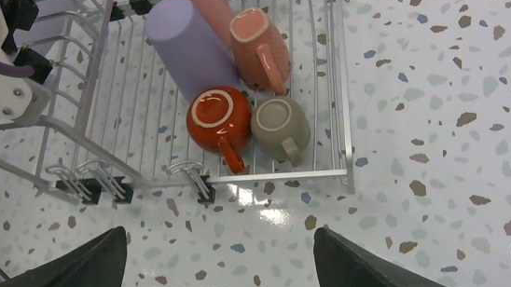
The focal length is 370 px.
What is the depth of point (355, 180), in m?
0.45
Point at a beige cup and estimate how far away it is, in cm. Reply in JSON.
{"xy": [281, 127], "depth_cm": 39.6}
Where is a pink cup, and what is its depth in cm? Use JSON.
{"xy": [262, 57], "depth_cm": 41.1}
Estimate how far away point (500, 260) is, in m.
0.38
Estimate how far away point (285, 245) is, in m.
0.46
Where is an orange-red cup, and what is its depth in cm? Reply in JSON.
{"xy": [218, 116], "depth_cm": 42.1}
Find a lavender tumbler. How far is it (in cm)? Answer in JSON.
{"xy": [198, 61], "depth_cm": 42.2}
